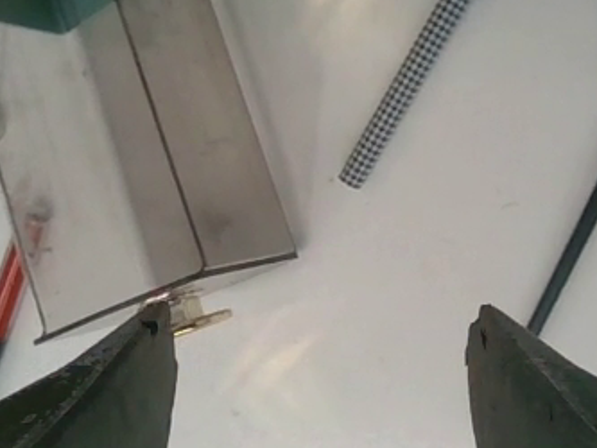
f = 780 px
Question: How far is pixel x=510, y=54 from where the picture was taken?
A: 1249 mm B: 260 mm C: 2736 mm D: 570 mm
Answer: B

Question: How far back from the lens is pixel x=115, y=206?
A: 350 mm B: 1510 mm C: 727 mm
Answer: A

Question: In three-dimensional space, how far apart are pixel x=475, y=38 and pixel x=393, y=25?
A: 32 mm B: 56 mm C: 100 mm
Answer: A

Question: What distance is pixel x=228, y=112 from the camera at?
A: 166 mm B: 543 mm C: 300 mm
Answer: C

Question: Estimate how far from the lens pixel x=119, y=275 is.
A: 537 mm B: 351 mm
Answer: B

